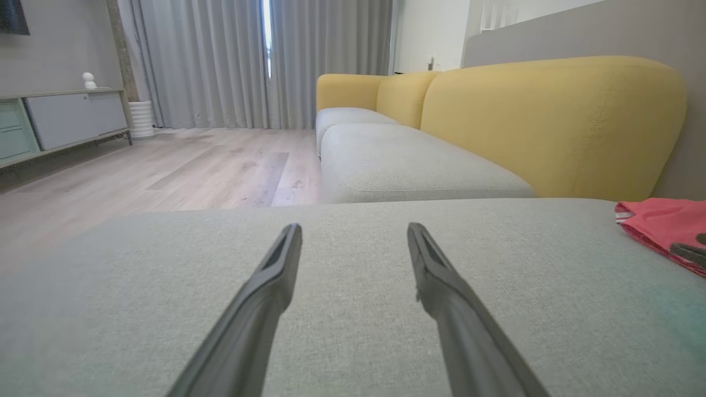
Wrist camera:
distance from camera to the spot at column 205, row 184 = 1.56 m
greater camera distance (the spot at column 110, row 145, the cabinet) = The spot at column 110, row 145
